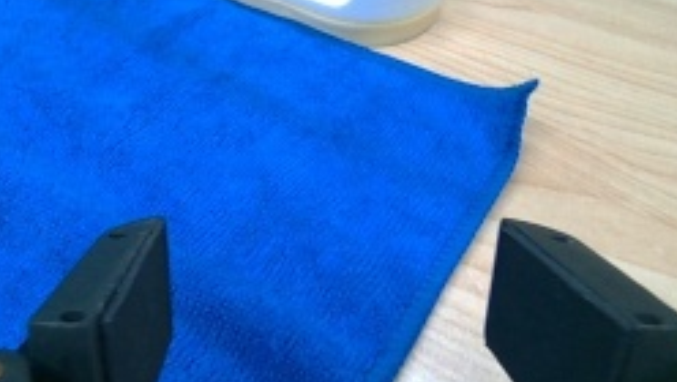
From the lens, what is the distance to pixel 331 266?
16.4 cm

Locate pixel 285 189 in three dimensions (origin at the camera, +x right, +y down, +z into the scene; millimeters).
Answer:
(-17, 0, 183)

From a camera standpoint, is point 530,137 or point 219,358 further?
point 530,137

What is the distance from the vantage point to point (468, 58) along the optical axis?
243mm

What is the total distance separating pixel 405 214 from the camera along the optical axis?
179 mm

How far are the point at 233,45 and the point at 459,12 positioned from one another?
100 mm

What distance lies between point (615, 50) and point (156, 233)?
0.219 metres

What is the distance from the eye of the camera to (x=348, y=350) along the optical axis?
0.147 metres

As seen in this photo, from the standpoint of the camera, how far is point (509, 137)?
0.667ft

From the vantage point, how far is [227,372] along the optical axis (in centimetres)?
14.0

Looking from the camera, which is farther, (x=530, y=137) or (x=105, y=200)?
(x=530, y=137)

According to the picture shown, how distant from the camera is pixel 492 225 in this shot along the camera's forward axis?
7.13 inches

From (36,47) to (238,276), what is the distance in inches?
5.57

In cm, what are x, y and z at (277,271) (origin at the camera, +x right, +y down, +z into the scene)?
(-1.7, 2.2, 16.2)

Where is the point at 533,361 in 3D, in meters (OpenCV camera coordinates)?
(0.029, 0.026, 0.089)

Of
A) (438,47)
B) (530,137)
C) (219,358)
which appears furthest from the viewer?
(438,47)

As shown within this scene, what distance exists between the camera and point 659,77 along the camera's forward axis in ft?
0.787

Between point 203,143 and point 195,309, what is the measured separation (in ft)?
0.215

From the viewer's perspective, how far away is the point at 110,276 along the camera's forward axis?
3.03 inches

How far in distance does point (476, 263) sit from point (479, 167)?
3.7cm

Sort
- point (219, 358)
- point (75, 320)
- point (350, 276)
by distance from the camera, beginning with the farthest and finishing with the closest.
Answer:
point (350, 276)
point (219, 358)
point (75, 320)

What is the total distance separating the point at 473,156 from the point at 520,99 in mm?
29
